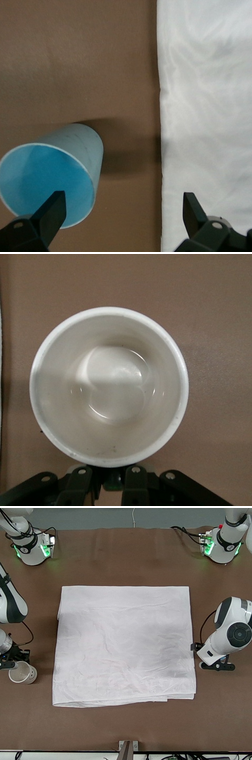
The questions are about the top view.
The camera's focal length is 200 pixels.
Pointing the TCP at the cup near column 51, row 175 means moving it in the image up.
Counting only the direction the gripper points, the cup near column 51, row 175 is ahead of the jaw tips by 3.8 centimeters.
Taken left-right from the claw, the cup near column 51, row 175 is located 7.5 centimeters left.
